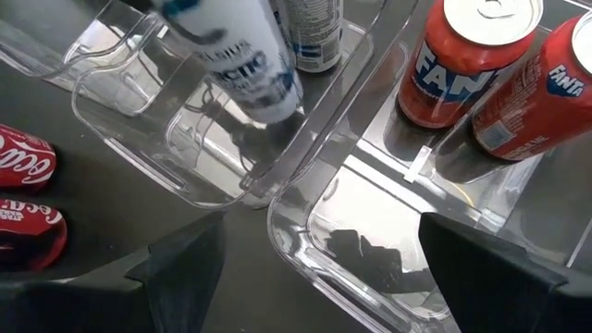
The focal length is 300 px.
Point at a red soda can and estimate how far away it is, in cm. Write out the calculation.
Position in the image: (28, 154)
Edges: (28, 134), (28, 186)
Size in pixels = 186 - 134 = 52 px
True size ≈ 5.5 cm
Distance = focal length * true size / size in pixels = 300 * 5.5 / 52 = 31.7 cm
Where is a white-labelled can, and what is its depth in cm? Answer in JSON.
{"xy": [313, 15], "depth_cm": 23.9}
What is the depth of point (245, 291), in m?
0.279
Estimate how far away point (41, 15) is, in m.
0.401
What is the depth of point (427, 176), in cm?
28.2
